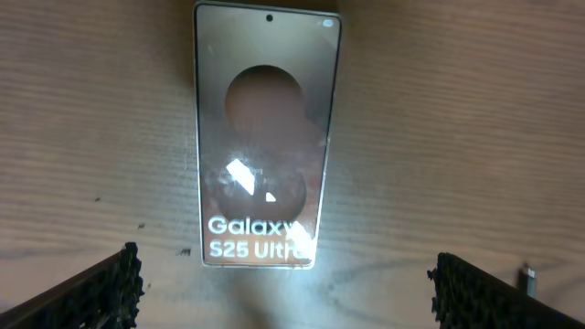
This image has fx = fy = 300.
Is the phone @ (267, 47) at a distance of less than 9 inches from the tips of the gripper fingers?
Yes
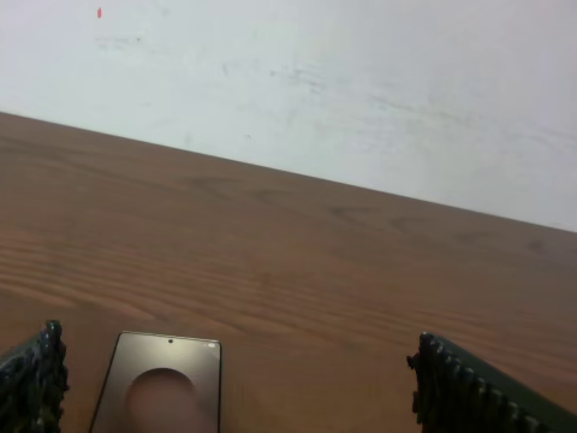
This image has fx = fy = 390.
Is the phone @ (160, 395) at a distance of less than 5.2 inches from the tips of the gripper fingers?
No
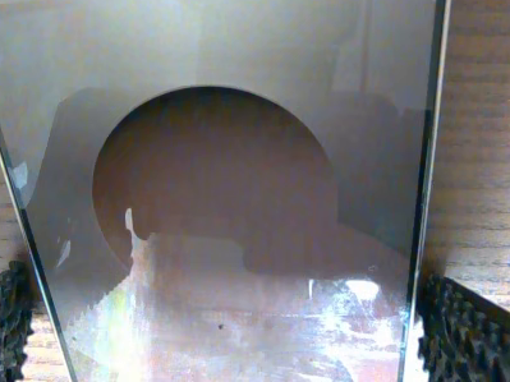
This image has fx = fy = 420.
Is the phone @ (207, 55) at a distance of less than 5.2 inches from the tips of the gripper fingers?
Yes
